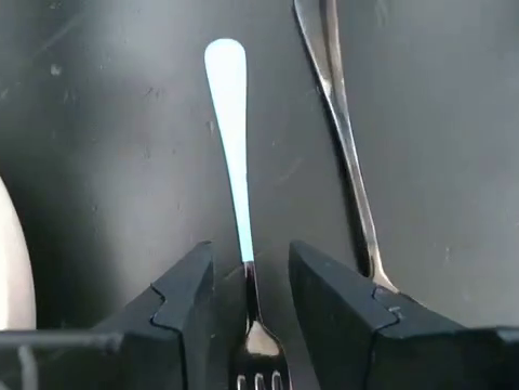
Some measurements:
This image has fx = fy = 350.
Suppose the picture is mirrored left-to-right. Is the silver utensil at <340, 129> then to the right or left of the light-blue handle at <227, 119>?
left

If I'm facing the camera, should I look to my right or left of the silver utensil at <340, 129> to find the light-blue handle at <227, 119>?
right

